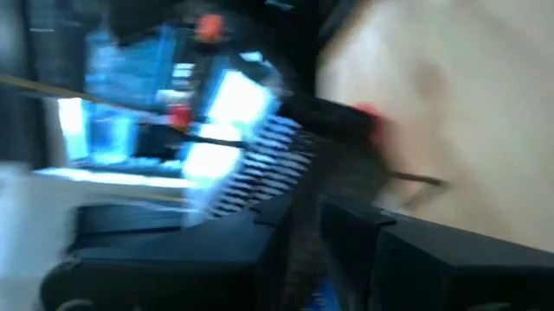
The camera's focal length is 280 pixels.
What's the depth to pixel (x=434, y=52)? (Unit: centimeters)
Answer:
47.1 cm
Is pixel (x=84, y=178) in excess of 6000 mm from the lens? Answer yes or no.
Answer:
No
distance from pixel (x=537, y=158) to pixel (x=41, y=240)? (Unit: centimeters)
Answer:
353.0 cm
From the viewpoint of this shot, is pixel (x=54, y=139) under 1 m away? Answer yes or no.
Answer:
No
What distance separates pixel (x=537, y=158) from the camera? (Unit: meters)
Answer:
0.334 m
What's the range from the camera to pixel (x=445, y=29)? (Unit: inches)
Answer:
18.0 in
